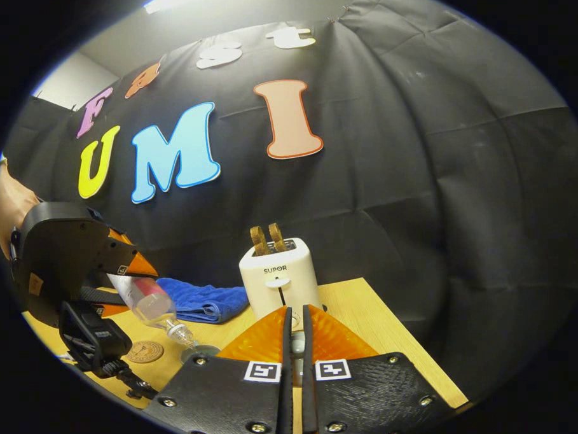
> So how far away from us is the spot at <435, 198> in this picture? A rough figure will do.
Roughly 386 mm from the viewpoint.
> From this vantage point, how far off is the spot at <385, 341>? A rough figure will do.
Roughly 217 mm from the viewpoint.
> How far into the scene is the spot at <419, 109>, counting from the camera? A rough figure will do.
I'd say 368 mm.
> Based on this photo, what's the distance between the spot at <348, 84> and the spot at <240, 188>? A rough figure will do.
Roughly 533 mm.
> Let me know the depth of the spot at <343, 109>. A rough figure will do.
Depth: 536 mm.
